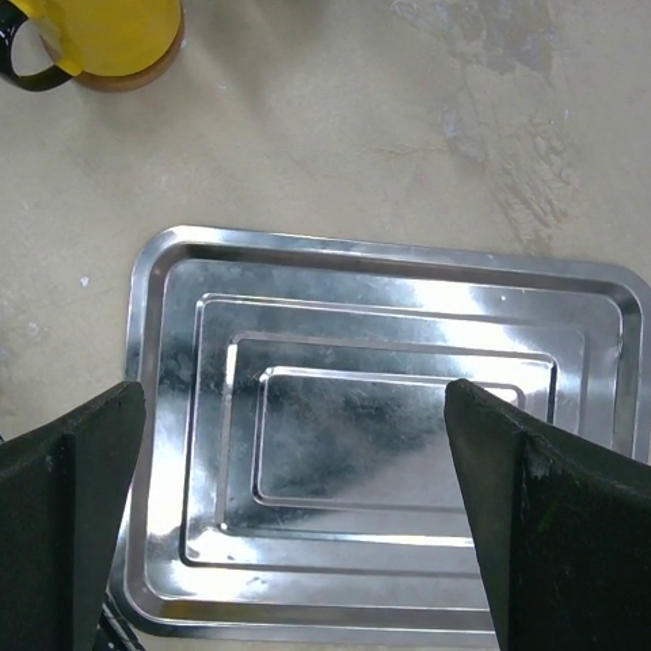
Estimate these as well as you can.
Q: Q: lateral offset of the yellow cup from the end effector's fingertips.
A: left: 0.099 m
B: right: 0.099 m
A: A
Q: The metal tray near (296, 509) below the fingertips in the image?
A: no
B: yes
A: B
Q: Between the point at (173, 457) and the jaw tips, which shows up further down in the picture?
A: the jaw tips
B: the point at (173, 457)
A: B
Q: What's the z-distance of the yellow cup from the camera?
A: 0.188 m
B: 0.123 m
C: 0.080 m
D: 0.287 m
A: D
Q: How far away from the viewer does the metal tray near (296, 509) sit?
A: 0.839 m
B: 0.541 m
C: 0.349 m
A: C
